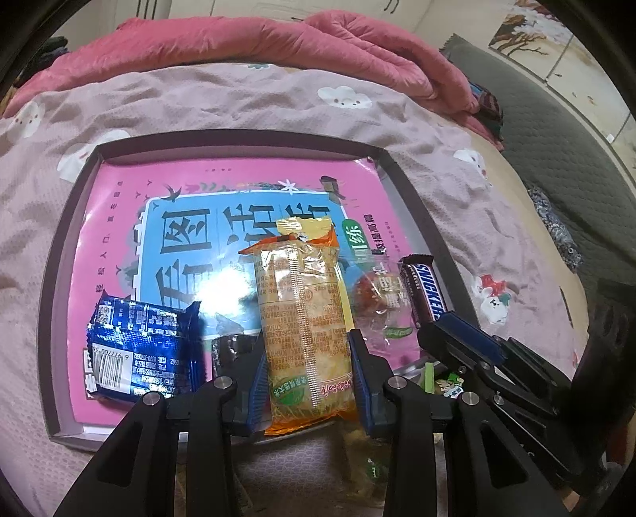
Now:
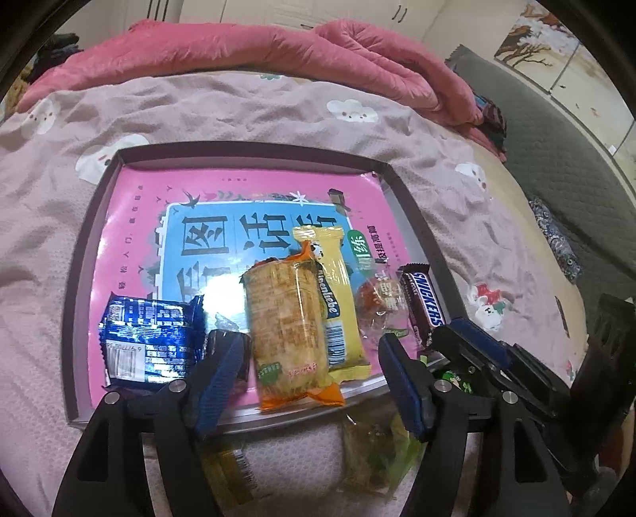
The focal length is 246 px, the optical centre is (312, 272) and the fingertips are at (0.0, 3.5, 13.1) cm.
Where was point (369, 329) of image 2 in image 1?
[369, 330]
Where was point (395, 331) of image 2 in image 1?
[397, 331]
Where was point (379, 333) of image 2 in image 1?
[379, 334]
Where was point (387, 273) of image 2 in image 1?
[386, 266]
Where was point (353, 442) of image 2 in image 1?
[351, 454]
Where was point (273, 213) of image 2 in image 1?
[260, 204]
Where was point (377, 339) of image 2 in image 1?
[377, 340]
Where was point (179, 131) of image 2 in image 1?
[162, 123]
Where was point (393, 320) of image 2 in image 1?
[395, 319]
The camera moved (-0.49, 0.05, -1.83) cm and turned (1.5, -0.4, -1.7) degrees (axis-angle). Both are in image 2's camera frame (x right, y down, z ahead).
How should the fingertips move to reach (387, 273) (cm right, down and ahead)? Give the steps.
Match in image 1: (386, 266)
Lens distortion: small
Without the rotation = (386, 266) rotated by (-1.5, 0.4, 1.7) degrees = (388, 275)
Disparity in y = 275 - 273 = 2 px, too small to triangulate
Depth by eye: about 17.6 cm
Right of the camera = (x - centre x) * depth / focal length = (387 - 312) * 17.6 / 246 = 5.4 cm
Down from the camera = (y - centre y) * depth / focal length = (273 - 272) * 17.6 / 246 = 0.1 cm
From the fingertips = (right, down, depth) - fingertips = (5.4, 0.1, 17.6) - (0.0, 3.5, 13.1) = (5.4, -3.4, 4.5) cm
If I closed now, would that point be between the fingertips? no
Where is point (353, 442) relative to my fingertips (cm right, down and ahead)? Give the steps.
Match in image 1: (351, 454)
Lens distortion: too large to triangulate
Depth by eye: about 12.8 cm
Right of the camera: about 2.6 cm
Down from the camera: about 10.8 cm
From the fingertips = (right, down, depth) - fingertips = (2.6, 10.8, 12.8) - (0.0, 3.5, 13.1) = (2.6, 7.3, -0.3) cm
If I closed now, would that point be between the fingertips? no
